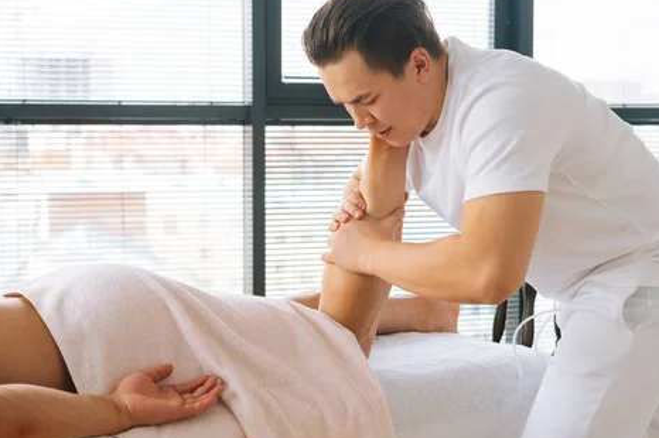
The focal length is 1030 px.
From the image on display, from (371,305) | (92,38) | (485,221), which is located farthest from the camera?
(92,38)

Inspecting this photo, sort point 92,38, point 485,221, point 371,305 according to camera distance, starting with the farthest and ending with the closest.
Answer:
point 92,38 → point 371,305 → point 485,221

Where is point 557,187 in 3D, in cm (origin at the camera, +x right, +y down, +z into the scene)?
(40, -6, 181)

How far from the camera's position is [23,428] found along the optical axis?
1.62 meters

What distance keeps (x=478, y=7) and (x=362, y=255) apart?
72.8 inches

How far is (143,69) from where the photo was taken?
318 centimetres

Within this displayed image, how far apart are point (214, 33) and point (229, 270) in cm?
76

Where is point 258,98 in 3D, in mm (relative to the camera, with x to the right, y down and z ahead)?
(-224, -380, 3235)

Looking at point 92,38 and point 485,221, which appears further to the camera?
point 92,38

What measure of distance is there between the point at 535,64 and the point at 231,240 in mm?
1730

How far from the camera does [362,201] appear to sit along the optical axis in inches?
82.1

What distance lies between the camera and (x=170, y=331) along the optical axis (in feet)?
6.28

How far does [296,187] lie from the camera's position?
3.36m

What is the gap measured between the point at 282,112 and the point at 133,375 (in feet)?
5.33

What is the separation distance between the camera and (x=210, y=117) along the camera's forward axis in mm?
3250

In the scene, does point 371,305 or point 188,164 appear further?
point 188,164

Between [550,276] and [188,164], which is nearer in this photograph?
[550,276]

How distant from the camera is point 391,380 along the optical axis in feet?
6.68

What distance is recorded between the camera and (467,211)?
1.66 m

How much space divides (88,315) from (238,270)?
147 centimetres

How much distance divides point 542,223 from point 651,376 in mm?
325

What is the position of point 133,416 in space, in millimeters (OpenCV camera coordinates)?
(-330, 333, 1740)

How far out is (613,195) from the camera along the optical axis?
5.99 ft
